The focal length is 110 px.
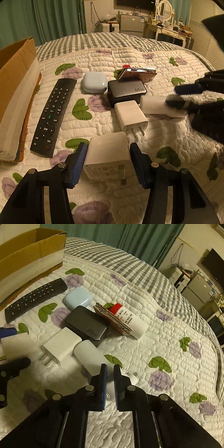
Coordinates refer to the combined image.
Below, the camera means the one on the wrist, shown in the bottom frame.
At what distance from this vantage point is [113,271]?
0.222 meters

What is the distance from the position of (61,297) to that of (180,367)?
28.1cm

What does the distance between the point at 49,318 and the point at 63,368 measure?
9.7 centimetres

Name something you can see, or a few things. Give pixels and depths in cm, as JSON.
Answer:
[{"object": "quilted bedspread", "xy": [162, 344], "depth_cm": 19.8}, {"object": "white bottle", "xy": [91, 358], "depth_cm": 13.3}, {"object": "red-capped tube", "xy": [129, 319], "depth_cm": 18.6}, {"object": "patterned flat case", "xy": [112, 320], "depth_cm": 16.0}]

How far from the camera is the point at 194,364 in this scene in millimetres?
176

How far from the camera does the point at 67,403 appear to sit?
0.061 m

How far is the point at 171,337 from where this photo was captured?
20.8 cm

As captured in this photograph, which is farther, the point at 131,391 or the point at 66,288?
the point at 66,288

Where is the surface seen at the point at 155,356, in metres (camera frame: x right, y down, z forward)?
(0.080, 0.037, 0.183)

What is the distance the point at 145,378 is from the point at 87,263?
30.0cm

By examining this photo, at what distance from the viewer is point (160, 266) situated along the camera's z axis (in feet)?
4.860

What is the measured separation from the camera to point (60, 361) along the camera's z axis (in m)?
0.126

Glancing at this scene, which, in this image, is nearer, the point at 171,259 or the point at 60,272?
the point at 60,272

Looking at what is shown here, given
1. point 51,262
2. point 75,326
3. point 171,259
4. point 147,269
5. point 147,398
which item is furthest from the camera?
point 171,259

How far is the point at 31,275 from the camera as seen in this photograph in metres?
0.153

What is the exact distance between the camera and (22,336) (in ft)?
0.383

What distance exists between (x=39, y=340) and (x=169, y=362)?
9.29 inches

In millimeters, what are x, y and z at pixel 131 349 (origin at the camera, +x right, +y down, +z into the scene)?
(34, 23, 184)
